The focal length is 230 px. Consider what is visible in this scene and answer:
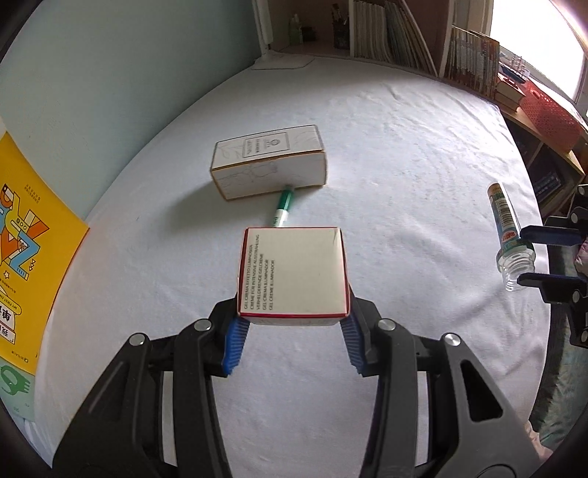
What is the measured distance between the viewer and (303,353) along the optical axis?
0.506 feet

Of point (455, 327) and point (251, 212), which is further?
point (251, 212)

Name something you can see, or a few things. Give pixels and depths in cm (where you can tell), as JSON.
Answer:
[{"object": "green marker", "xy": [283, 207], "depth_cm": 21.4}, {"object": "orange basket", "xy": [548, 110]}, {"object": "bottle", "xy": [502, 213]}, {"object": "white tablecloth", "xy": [404, 166], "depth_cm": 24.3}]

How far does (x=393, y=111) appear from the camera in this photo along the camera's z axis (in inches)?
12.26

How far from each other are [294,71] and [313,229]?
50.9 cm

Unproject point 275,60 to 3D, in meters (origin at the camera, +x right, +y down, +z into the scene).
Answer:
(-0.055, -0.453, 0.481)

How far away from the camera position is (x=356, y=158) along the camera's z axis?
10.08 inches

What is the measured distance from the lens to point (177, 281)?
0.639 ft

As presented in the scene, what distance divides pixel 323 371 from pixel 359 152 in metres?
0.240

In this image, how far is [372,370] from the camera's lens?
63mm

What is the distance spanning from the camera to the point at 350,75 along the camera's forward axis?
1.317ft

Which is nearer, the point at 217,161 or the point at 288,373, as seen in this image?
the point at 288,373

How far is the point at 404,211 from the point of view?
21.1cm

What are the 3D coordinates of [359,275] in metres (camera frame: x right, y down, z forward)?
(0.054, 0.039, 0.183)

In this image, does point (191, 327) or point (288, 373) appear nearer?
point (191, 327)

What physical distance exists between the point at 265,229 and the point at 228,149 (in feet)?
0.502

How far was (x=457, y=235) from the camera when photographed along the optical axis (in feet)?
0.623

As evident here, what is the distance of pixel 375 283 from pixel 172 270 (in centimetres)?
19.3
